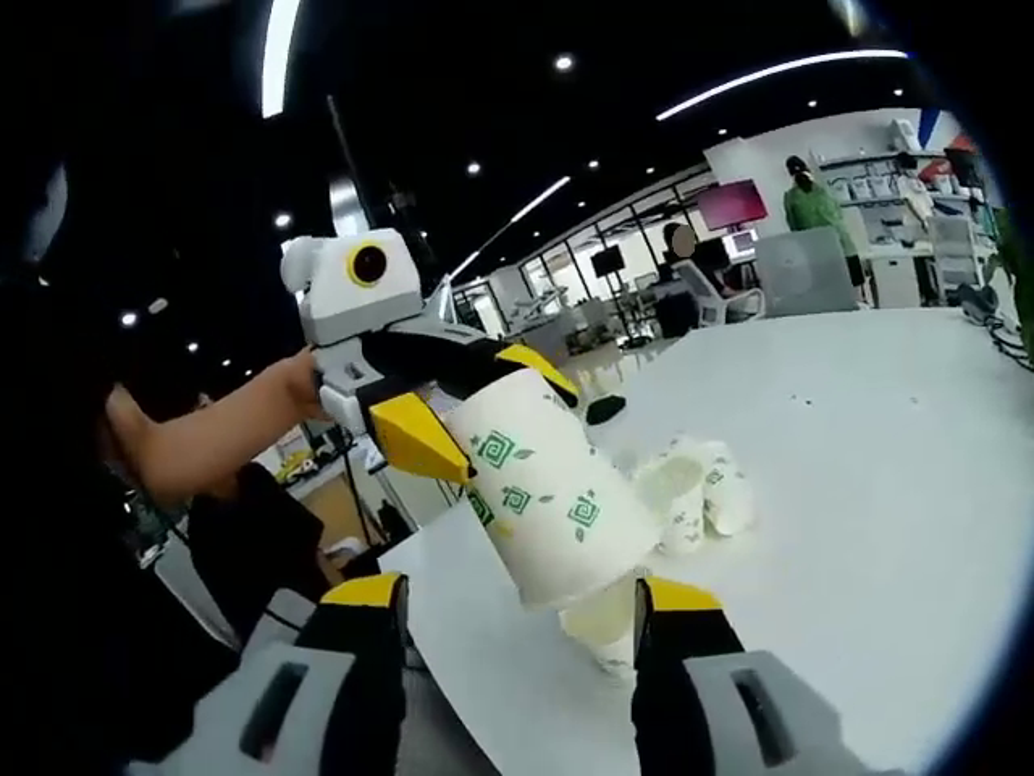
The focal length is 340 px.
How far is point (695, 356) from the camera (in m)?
0.839
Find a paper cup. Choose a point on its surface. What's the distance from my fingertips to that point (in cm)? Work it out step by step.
Where the fingertips would meet: pixel (547, 555), depth ≈ 12.8 cm
Paper cup: pixel (569, 526), depth ≈ 11.1 cm
Ahead = object depth − fingertip depth = 11.1 − 12.8 = -1.7 cm
Right of the fingertips ≈ 0.6 cm
Down from the fingertips ≈ -1.8 cm
Straight-line distance = √(ahead² + right² + down²) = √((-1.7)² + 0.6² + (-1.8)²) = 2.5 cm
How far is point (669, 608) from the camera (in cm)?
7.9
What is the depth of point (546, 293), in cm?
534.9
